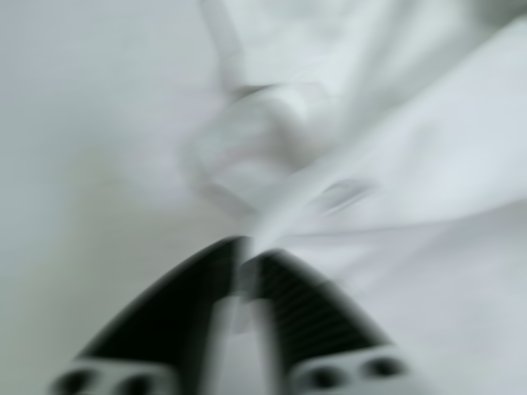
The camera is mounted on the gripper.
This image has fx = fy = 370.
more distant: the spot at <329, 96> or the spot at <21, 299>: the spot at <21, 299>
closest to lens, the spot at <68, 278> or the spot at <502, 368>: the spot at <502, 368>
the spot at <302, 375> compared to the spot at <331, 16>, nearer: the spot at <302, 375>
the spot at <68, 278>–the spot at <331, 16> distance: 220 millimetres
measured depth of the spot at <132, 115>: 218 millimetres
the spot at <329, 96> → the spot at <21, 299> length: 238 millimetres
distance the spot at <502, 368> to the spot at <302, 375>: 151 millimetres
